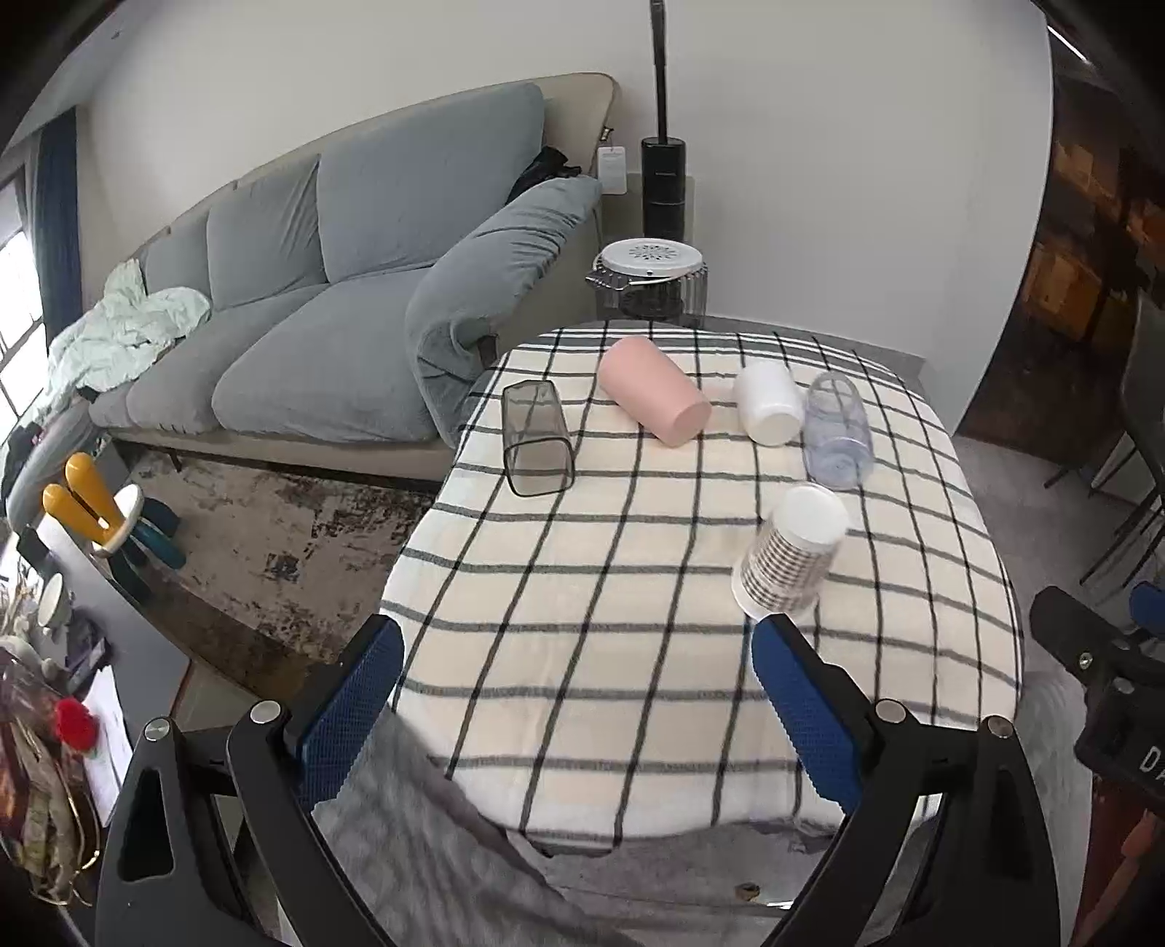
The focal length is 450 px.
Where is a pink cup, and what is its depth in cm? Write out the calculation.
Pixel: (645, 382)
Opposite edges: (610, 348), (696, 433)
Apparent size = √((696 − 610)² + (433 − 348)²) = 121 px
Physical size ≈ 12.1 cm
Distance from the camera = focal length × physical size ÷ apparent size = 450 × 12.1 ÷ 121 = 45.0 cm
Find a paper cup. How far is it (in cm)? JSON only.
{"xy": [778, 577], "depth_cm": 27.7}
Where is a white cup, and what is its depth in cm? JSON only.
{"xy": [770, 402], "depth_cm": 38.7}
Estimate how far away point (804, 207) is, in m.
1.016
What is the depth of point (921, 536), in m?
0.335
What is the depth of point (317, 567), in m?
0.947
